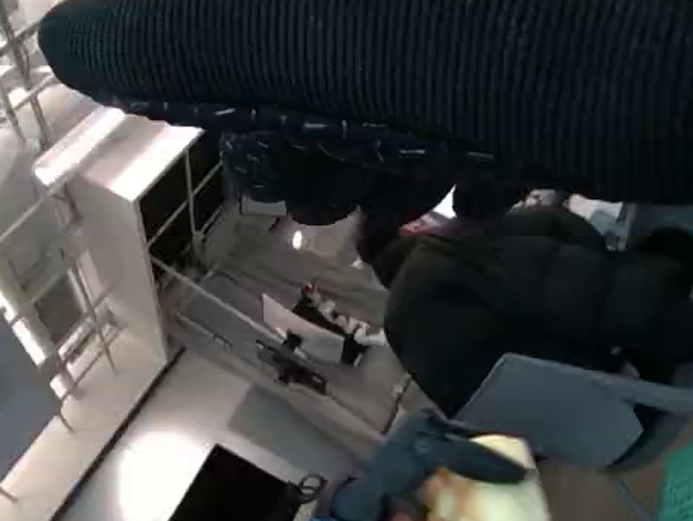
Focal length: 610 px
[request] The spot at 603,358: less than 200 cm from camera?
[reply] yep
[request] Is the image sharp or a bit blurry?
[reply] a bit blurry
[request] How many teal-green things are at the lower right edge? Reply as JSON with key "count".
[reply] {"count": 1}
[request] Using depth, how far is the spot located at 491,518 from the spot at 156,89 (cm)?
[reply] 27.3 cm
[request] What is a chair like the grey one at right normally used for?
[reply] sitting on
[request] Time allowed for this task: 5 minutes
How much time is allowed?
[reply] 5 minutes
